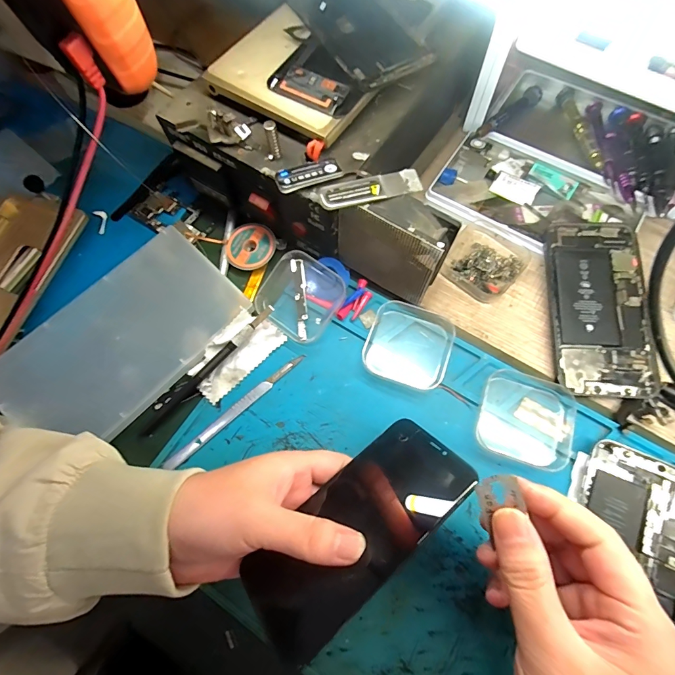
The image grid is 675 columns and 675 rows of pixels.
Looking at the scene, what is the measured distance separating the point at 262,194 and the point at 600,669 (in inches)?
12.78

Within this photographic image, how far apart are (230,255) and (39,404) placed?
185mm

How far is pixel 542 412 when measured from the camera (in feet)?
0.913

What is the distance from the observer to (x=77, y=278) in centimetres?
33.8

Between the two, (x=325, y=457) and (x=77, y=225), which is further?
(x=77, y=225)

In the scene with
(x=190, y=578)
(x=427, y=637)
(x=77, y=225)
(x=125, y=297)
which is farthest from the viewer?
(x=77, y=225)

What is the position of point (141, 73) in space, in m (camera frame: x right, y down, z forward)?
(-0.114, -0.154, 0.216)

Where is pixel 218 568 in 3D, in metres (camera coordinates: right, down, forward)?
(-0.069, 0.135, 0.216)

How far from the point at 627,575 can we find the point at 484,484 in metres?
0.066

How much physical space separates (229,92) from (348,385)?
0.770 feet

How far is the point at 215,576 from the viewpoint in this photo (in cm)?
21.8

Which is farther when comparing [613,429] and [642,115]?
[642,115]

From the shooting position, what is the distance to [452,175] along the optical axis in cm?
35.4

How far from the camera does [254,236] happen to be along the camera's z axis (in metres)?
0.331

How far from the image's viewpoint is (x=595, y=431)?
27.4 centimetres

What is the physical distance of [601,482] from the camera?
9.96 inches

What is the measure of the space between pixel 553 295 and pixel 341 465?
0.220m

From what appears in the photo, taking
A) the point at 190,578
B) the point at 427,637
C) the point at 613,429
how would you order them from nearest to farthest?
the point at 190,578
the point at 427,637
the point at 613,429

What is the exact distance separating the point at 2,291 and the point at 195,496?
0.280 m

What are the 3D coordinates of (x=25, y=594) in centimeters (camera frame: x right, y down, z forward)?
(-15.9, 13.1, 18.9)

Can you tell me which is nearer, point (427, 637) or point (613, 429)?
point (427, 637)

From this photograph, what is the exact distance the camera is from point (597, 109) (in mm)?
374

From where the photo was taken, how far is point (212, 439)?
0.279m
